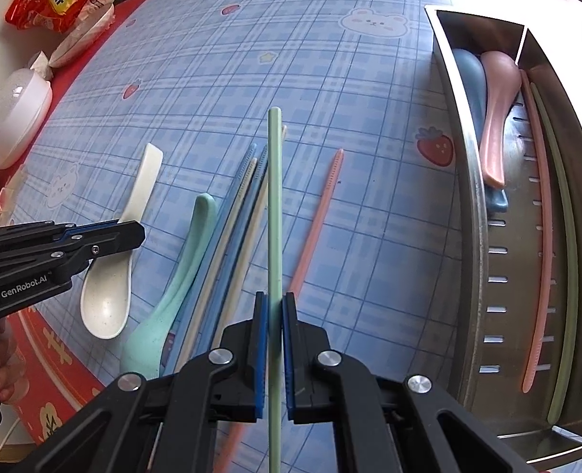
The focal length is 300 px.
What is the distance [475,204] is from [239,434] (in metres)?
0.17

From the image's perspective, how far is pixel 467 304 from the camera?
0.374 ft

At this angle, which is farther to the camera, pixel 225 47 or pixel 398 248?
pixel 225 47

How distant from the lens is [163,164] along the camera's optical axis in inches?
8.58

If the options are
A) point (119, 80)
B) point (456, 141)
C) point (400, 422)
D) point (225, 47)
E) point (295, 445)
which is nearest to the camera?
point (400, 422)

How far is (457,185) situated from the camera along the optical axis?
5.99 inches

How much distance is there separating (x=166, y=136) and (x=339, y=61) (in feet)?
0.52

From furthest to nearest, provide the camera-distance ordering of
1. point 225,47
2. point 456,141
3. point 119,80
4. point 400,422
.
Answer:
point 119,80, point 225,47, point 456,141, point 400,422

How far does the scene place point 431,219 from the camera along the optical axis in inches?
5.93

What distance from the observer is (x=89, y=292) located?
16.2 centimetres

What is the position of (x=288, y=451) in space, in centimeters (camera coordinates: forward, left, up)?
(13.0, -0.1, -11.7)

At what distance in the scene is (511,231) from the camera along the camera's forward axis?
134 mm

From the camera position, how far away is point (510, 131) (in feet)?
0.49

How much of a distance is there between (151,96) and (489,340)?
0.35 meters

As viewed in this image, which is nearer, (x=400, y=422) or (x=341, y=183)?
(x=400, y=422)

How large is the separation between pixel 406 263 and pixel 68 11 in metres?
0.81

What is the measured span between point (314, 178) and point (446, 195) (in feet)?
0.27

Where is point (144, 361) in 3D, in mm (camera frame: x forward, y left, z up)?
(149, 86, -76)

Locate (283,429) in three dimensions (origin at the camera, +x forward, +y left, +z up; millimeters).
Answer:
(135, 2, -104)

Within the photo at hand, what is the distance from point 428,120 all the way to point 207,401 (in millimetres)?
194

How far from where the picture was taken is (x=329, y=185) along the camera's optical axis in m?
0.17

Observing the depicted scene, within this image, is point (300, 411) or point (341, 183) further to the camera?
point (341, 183)

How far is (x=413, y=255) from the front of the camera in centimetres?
14.8
